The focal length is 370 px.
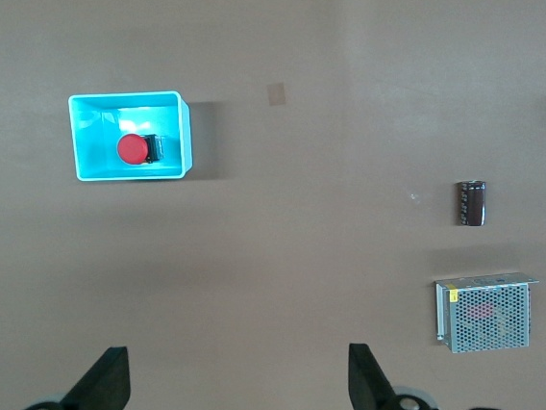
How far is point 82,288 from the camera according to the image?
57.8 cm

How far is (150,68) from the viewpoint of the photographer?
0.527 metres

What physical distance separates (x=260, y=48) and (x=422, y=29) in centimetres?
22.2

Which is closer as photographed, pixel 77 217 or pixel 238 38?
pixel 238 38

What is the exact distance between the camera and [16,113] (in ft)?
1.769

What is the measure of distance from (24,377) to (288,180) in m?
0.550

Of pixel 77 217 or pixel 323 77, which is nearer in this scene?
pixel 323 77

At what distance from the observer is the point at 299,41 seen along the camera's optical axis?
0.517 meters

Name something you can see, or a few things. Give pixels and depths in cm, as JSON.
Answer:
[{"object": "red button", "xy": [132, 149], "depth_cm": 46.8}, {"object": "cyan box", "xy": [79, 140], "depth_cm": 48.2}]

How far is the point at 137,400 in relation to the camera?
0.605 metres

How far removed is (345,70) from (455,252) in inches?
12.24

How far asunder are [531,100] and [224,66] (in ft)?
1.405

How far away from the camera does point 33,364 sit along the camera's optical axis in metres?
0.600

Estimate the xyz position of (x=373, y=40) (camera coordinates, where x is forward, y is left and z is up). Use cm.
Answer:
(51.5, -13.7, 22.4)

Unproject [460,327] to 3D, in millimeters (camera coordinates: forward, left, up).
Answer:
(533, -269, -176)

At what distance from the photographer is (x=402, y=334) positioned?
0.578 m

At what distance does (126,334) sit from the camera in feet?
1.929
